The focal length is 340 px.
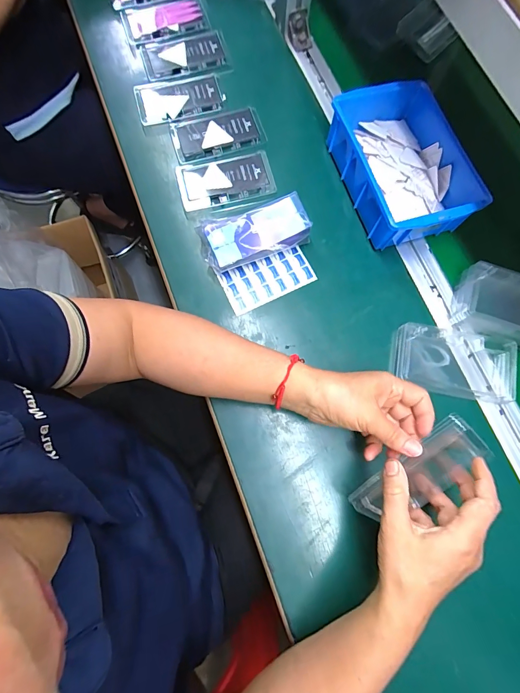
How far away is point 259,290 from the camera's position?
0.437 metres

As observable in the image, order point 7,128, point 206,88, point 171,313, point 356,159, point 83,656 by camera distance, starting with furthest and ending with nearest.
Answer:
point 7,128
point 206,88
point 356,159
point 171,313
point 83,656

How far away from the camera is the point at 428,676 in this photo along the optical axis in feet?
1.151

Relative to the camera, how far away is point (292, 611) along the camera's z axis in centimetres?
35.2

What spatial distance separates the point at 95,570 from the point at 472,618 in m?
0.399

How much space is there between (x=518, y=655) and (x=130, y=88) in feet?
2.830

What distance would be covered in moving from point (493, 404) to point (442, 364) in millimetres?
78

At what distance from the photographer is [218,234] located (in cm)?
42.3

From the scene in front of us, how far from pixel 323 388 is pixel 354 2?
62.9cm

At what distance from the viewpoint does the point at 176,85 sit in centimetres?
51.0

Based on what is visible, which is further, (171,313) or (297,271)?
(297,271)

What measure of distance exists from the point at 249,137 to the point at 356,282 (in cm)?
25.7

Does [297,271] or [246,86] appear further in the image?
[246,86]

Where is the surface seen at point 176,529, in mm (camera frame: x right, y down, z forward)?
(-84, 183, 342)

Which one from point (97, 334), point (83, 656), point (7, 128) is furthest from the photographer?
point (7, 128)

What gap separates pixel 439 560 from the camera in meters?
0.278

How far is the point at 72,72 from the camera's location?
0.669 m

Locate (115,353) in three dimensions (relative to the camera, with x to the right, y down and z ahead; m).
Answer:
(-0.146, 0.007, 0.346)

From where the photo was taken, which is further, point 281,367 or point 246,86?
point 246,86

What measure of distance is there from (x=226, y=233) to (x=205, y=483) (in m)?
0.358

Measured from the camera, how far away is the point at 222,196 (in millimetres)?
463

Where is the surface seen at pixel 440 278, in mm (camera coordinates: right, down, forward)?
(238, -90, 453)

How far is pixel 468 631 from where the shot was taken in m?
0.362
